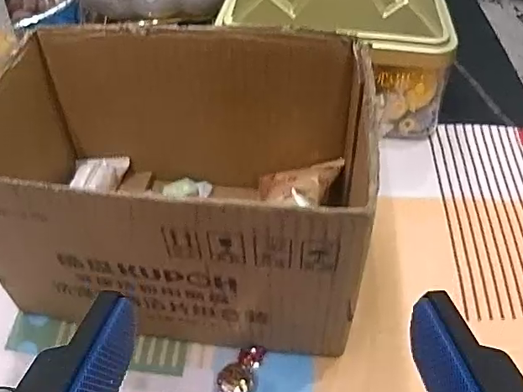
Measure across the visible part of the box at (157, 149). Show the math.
Physical size ≈ 20.5 cm
Edges: (141, 332), (168, 27)
Size in pixels = sqrt((168 - 141)^2 + (332 - 27)^2) = 306 px
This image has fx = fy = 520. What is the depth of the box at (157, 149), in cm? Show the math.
Depth = focal length * physical size / size in pixels = 520 * 20.5 / 306 = 34.8 cm
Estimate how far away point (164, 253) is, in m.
0.257
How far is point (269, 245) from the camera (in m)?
0.242
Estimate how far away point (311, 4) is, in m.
0.417
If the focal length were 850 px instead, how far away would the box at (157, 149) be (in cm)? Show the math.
Depth = focal length * physical size / size in pixels = 850 * 20.5 / 306 = 56.9 cm
